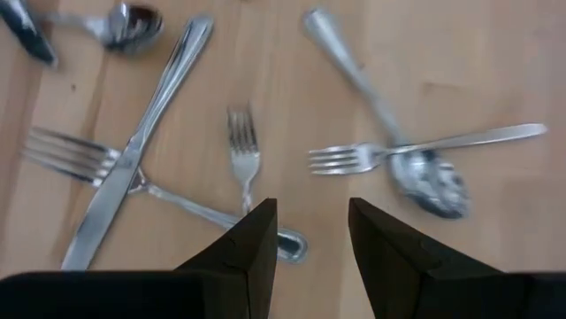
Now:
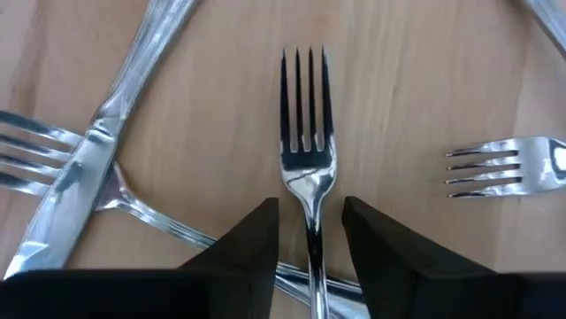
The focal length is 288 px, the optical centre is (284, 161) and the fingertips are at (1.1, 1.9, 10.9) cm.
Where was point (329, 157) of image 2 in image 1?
[255, 158]
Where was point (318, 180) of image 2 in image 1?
[250, 170]
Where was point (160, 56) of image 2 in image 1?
[162, 110]
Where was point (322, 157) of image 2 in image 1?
[251, 158]
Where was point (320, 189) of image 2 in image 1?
[250, 175]
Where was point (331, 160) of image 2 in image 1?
[255, 160]
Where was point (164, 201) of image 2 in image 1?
[167, 184]
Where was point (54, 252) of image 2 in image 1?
[101, 222]
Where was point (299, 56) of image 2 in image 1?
[237, 108]
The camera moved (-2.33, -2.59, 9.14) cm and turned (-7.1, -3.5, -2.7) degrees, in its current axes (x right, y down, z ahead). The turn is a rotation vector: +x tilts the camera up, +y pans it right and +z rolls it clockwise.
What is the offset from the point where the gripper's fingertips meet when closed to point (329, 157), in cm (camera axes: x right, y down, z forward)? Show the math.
In image 1: (255, 158)
Lens distortion: small
Without the rotation = (255, 158) rotated by (7.1, 3.5, 2.7) degrees = (274, 121)
Disparity in x = 274 - 329 = -55 px
Pixels from centre = 274 - 284 = -10 px
Depth = (focal length · move right - pixels from centre · move ahead) / disparity = (288 · (-2.33) - (-10) · 9.14) / (-55) = (-671.04 - (-91.4)) / (-55) = -579.64 / (-55) = 10.5 cm
Right of the camera = (x - centre x) · depth / focal length = (329 - 284) · 10.5 / 288 = 1.6 cm
Down from the camera = (y - centre y) · depth / focal length = (157 - 161) · 10.5 / 288 = -0.1 cm
From the fingertips = (right, down, depth) - fingertips = (1.6, -0.1, 10.5) - (1.1, 1.9, 10.9) = (0.5, -2.0, -0.4) cm
Between the fingers? no
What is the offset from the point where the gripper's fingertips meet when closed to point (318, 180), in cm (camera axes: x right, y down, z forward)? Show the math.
In image 1: (250, 170)
Lens distortion: small
Without the rotation = (250, 170) rotated by (7.1, 3.5, 2.7) degrees = (268, 133)
Disparity in x = 268 - 318 = -50 px
Pixels from centre = 268 - 284 = -16 px
Depth = (focal length · move right - pixels from centre · move ahead) / disparity = (288 · (-2.33) - (-16) · 9.14) / (-50) = (-671.04 - (-146.24)) / (-50) = -524.8 / (-50) = 10.5 cm
Right of the camera = (x - centre x) · depth / focal length = (318 - 284) · 10.5 / 288 = 1.2 cm
Down from the camera = (y - centre y) · depth / focal length = (180 - 161) · 10.5 / 288 = 0.7 cm
From the fingertips = (right, down, depth) - fingertips = (1.2, 0.7, 10.5) - (1.1, 1.9, 10.9) = (0.1, -1.2, -0.4) cm
Between the fingers? maybe
